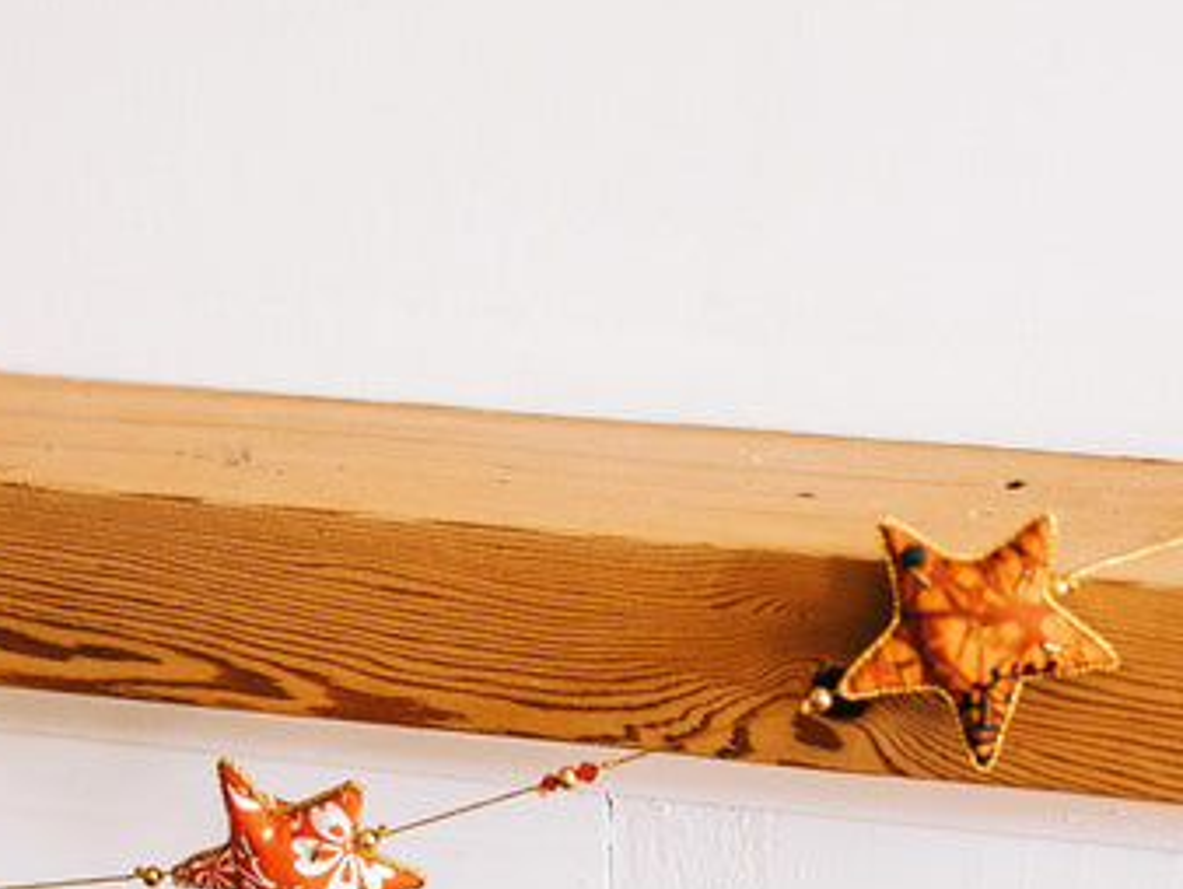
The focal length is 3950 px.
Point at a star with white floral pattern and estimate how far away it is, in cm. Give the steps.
Location: (295, 859)
Opposite edges: (197, 852), (418, 887)
Span in the image = sqrt((418 - 197)^2 + (887 - 852)^2) = 224 px
True span: about 6.5 cm
Distance from the camera = focal length * true span / span in the image = 3950 * 6.5 / 224 = 114.6 cm
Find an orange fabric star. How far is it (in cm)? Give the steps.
Location: (974, 631)
Opposite edges: (855, 656), (1076, 617)
Span in the image = sqrt((1076 - 855)^2 + (656 - 617)^2) = 224 px
True span: about 6.1 cm
Distance from the camera = focal length * true span / span in the image = 3950 * 6.1 / 224 = 107.6 cm
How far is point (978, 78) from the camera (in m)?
1.134
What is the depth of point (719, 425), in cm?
117.9
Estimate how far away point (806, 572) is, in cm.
110.4
